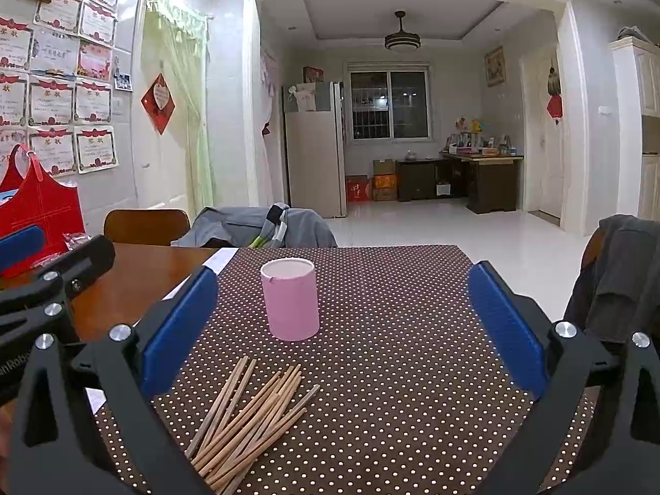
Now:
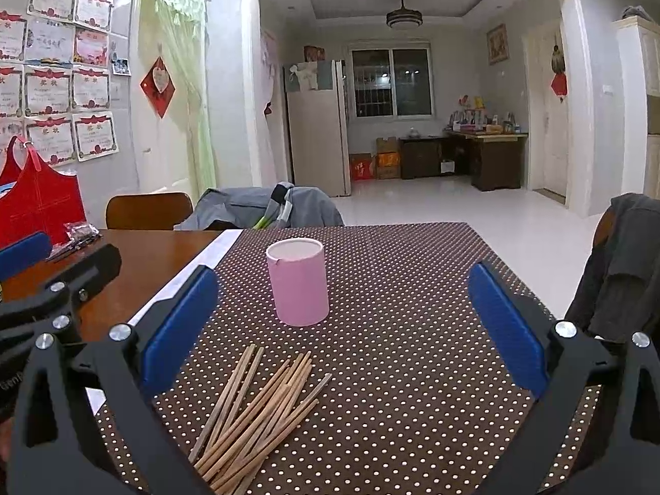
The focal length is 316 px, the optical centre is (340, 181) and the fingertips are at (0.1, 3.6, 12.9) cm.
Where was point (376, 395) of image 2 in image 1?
[361, 406]
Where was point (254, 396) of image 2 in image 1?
[246, 404]
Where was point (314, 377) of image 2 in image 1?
[303, 388]
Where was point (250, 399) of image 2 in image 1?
[242, 407]
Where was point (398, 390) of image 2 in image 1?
[384, 401]
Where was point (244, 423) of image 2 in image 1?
[235, 428]
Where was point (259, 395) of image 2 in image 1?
[251, 403]
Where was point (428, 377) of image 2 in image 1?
[414, 390]
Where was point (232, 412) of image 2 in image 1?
[225, 418]
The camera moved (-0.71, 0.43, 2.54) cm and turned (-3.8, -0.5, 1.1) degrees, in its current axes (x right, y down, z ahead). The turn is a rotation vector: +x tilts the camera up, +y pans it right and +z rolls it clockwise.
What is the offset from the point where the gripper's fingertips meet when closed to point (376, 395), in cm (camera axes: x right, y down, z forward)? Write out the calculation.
In image 1: (361, 406)
Lens distortion: too large to triangulate
Estimated depth ≈ 27.8 cm
Right of the camera ≈ 3.9 cm
Down from the camera ≈ 22.9 cm
Offset = (right, down, depth) - fingertips = (3.9, 22.9, 27.8) - (0.1, 3.6, 12.9) = (3.8, 19.3, 14.9) cm
Between the fingers? no
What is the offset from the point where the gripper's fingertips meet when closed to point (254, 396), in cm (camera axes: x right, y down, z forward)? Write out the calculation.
In image 1: (246, 404)
Lens distortion: too large to triangulate
Estimated depth ≈ 27.8 cm
Right of the camera ≈ -9.4 cm
Down from the camera ≈ 23.7 cm
Offset = (right, down, depth) - fingertips = (-9.4, 23.7, 27.8) - (0.1, 3.6, 12.9) = (-9.5, 20.1, 14.9) cm
Between the fingers? no
